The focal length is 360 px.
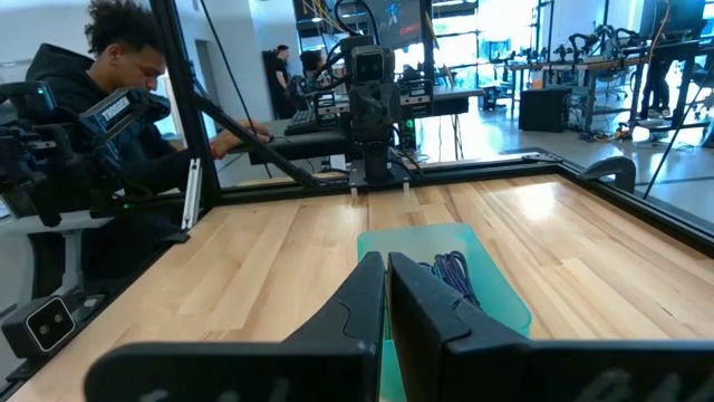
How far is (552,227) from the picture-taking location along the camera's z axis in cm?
52.2

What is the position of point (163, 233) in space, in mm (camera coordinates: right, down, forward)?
(-355, 57, 673)

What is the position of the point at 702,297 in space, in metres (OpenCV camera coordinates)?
(0.341, 0.092, 0.350)

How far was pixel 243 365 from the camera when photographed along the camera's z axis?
35mm

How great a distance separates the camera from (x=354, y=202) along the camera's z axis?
0.708m

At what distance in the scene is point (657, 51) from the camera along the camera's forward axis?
11.707 feet

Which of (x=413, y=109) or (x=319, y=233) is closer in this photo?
(x=319, y=233)

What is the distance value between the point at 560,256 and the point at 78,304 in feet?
1.913

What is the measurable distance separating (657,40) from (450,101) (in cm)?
380.3

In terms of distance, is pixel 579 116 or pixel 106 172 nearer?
pixel 106 172

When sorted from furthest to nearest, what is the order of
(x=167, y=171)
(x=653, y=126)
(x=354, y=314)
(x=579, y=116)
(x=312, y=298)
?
1. (x=579, y=116)
2. (x=653, y=126)
3. (x=167, y=171)
4. (x=312, y=298)
5. (x=354, y=314)

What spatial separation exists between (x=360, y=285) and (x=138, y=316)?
44.5 cm

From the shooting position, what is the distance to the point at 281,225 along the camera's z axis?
0.648 metres

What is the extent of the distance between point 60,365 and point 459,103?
1.122 meters

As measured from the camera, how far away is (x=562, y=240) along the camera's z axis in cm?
48.1

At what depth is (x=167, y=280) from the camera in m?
0.501

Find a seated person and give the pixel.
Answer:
[143, 69]

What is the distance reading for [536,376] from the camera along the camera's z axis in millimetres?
40
